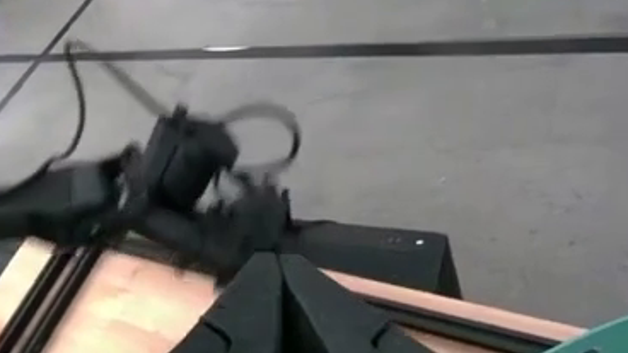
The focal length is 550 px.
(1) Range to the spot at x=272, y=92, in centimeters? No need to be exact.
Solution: I'd say 234 centimeters.
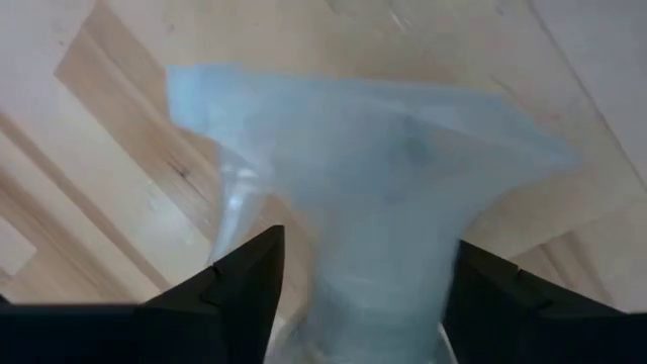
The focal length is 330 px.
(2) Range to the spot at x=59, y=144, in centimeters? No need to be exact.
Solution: I'd say 13 centimeters.
